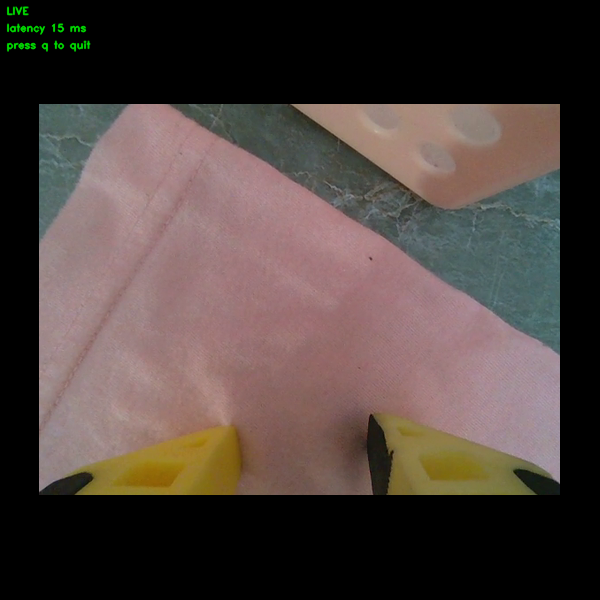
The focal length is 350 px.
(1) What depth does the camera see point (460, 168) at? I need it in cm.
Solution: 7.3 cm
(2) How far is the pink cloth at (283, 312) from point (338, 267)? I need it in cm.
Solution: 1.9 cm
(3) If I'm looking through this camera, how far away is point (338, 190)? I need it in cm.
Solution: 9.5 cm
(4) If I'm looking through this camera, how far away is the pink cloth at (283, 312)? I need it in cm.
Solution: 9.4 cm
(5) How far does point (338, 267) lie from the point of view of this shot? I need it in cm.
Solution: 9.5 cm
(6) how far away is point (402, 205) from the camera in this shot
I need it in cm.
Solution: 9.6 cm
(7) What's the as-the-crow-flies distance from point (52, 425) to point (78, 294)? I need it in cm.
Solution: 3.6 cm
